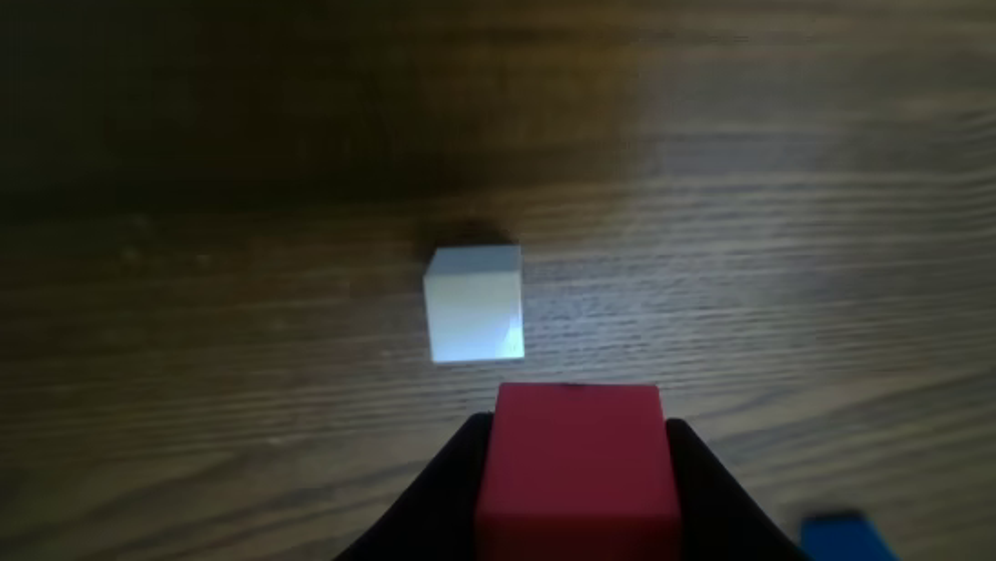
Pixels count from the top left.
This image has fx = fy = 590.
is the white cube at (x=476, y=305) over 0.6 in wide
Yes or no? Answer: Yes
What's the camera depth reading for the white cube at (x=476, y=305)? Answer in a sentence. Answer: The camera is separated from the white cube at (x=476, y=305) by 6.3 in.
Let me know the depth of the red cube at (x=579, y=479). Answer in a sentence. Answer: Measured from the camera, the red cube at (x=579, y=479) is 3.0 in away.
